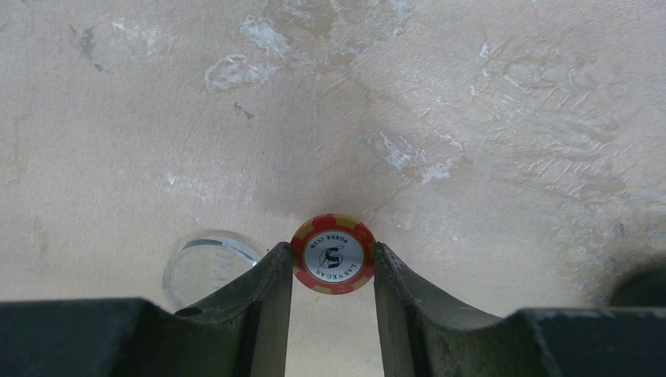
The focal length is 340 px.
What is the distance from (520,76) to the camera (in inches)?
5.70

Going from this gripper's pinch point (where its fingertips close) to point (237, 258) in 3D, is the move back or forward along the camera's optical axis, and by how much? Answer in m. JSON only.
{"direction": "forward", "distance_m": 0.033}

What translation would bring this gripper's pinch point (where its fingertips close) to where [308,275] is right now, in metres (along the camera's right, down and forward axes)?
(-0.012, 0.011, 0.005)

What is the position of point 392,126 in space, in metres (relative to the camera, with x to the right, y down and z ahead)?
(0.024, -0.030, 0.155)

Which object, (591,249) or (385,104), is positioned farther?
(591,249)

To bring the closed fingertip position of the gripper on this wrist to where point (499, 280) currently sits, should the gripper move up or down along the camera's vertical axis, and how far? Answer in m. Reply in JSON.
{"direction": "down", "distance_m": 0.021}

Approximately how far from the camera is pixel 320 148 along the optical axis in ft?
0.52

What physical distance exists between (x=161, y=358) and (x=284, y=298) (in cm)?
7.3

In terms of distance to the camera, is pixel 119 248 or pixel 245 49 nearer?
pixel 245 49

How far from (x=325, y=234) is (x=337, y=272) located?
0.065 ft

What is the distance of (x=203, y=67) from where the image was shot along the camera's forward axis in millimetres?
148

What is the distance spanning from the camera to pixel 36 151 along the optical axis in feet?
0.54

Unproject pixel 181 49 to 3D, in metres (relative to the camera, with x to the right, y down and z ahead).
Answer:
(-0.068, -0.062, 0.146)

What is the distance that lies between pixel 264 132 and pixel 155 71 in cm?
5.4

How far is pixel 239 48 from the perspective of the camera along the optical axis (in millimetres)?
145

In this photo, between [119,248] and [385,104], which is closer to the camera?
[385,104]

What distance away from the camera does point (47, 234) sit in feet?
0.60

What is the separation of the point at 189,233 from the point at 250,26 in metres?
0.11

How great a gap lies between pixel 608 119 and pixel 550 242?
63 mm

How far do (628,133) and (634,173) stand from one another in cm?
2.0

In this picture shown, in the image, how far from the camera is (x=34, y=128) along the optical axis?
161mm

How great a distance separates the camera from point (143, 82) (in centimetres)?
15.1

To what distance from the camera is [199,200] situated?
17.2cm

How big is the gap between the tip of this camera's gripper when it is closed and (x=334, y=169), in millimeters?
40

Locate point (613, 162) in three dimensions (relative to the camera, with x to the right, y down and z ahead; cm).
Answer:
(12.8, -1.4, 15.7)
